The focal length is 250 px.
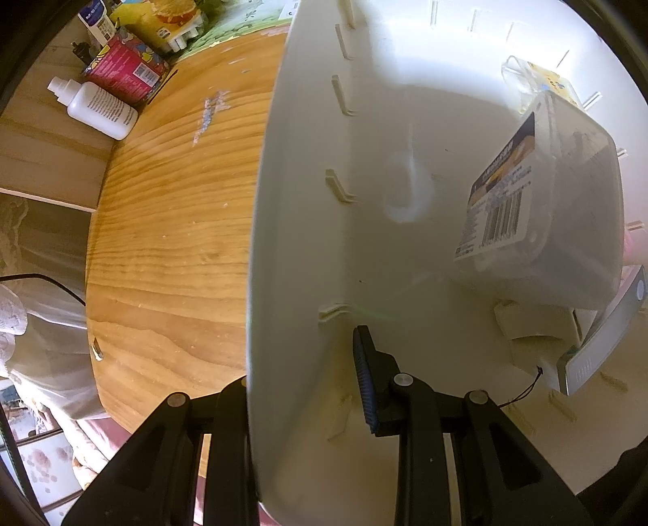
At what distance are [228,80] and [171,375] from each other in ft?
0.83

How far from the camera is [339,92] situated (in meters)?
0.11

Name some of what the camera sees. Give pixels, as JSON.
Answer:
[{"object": "small white block", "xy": [535, 324]}, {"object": "pink packet", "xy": [126, 67]}]

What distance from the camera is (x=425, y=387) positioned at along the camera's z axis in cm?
7.3

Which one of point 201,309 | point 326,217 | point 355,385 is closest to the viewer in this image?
point 326,217

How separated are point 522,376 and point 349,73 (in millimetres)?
229

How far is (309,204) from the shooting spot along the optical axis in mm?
86

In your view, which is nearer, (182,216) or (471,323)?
(471,323)

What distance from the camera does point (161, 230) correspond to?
162 mm

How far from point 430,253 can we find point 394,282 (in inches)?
0.99

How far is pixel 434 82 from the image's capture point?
0.12 meters

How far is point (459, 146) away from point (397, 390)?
0.449 feet

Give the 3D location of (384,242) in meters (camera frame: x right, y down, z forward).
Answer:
(0.031, -0.015, 0.129)

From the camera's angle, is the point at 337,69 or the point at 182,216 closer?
the point at 337,69

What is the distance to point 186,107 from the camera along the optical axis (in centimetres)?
16.7

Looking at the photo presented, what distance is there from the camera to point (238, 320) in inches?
5.74

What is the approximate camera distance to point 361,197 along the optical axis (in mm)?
132

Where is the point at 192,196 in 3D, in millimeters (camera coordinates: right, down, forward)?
(-96, -54, 157)
